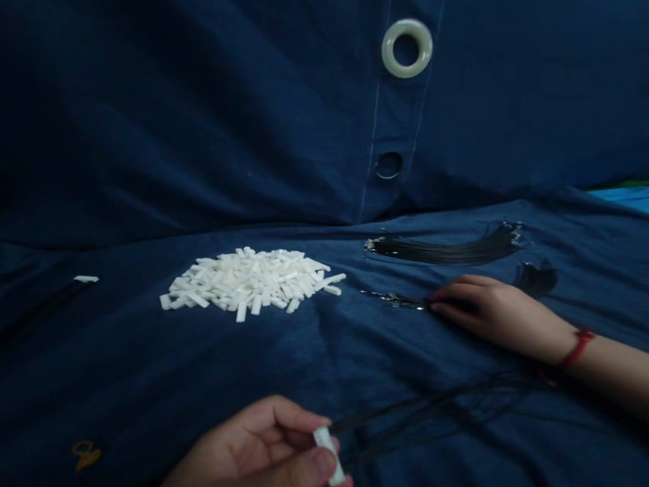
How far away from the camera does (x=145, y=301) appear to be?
1.032ft

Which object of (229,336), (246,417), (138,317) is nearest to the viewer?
(246,417)

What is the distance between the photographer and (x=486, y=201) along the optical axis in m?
0.532

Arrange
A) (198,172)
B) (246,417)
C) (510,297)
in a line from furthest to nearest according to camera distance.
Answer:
1. (198,172)
2. (510,297)
3. (246,417)

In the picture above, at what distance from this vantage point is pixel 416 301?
297 mm

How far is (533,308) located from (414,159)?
32.4cm

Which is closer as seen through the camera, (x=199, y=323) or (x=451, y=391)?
(x=451, y=391)

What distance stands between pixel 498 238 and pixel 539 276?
0.414ft

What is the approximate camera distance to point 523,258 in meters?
0.381

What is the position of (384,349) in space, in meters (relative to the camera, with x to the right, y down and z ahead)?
(0.059, 0.139, 0.235)

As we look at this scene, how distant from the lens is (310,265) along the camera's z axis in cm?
35.7

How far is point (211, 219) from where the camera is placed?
41.1 centimetres

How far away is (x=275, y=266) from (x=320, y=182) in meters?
0.189

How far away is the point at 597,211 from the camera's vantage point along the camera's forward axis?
496 mm

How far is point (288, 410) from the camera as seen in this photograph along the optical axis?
15.4 cm

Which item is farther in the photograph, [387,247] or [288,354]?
[387,247]

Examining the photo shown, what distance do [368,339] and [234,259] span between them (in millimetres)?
232

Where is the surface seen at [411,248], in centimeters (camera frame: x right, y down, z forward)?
(14.7, 1.3, 41.5)

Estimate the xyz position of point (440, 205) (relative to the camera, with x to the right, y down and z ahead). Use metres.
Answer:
(0.242, -0.105, 0.514)

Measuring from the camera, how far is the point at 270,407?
0.156 m

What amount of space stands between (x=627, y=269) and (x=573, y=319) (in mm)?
184

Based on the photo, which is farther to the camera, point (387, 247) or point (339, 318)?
point (387, 247)

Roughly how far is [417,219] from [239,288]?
1.280ft
